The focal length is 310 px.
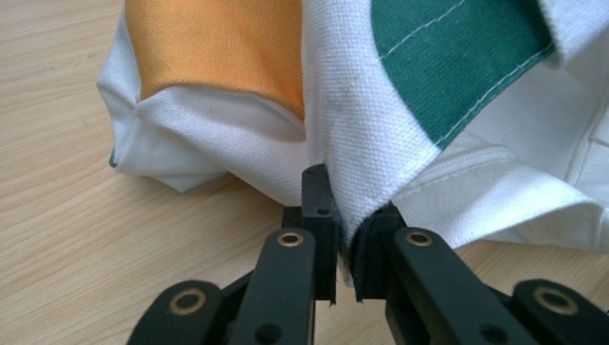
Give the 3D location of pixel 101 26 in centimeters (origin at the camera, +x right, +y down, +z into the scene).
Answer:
(-21.6, -15.4, 32.7)

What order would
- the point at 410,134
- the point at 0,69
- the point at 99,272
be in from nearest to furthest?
1. the point at 410,134
2. the point at 99,272
3. the point at 0,69

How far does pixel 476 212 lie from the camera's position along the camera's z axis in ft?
0.33

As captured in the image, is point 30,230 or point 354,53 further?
point 30,230

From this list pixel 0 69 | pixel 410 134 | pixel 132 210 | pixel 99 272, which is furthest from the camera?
pixel 0 69

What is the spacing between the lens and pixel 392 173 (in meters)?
0.07

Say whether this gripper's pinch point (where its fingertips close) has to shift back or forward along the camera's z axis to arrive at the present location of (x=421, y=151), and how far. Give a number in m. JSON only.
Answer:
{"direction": "back", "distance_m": 0.047}

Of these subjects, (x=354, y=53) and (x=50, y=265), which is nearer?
(x=354, y=53)

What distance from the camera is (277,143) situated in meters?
0.12

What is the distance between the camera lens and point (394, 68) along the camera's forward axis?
0.07 m

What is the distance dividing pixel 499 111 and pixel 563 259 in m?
0.11

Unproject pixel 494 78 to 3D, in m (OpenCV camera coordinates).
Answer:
(0.044, -0.022, 0.072)

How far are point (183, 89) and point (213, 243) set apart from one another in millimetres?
108

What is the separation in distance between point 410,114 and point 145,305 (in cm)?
16.3

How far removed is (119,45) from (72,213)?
0.410ft

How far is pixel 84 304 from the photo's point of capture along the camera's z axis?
6.35 inches

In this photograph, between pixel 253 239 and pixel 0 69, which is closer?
pixel 253 239

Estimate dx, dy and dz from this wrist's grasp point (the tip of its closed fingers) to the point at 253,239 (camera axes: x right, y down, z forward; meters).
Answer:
(-0.040, 0.032, 0.070)

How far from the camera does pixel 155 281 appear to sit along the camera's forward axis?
16.9 centimetres

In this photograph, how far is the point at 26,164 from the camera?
0.707 ft

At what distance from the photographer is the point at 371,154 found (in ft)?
0.23

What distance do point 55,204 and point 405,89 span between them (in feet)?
0.74

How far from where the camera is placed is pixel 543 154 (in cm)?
21.3

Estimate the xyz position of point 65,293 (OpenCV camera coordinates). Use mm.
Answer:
(-127, 64, 164)

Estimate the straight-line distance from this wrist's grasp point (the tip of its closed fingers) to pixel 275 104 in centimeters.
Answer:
3.9

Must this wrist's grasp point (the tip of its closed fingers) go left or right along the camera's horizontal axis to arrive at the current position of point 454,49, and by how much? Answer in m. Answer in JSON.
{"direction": "right", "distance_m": 0.024}

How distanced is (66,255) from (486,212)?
0.21 meters
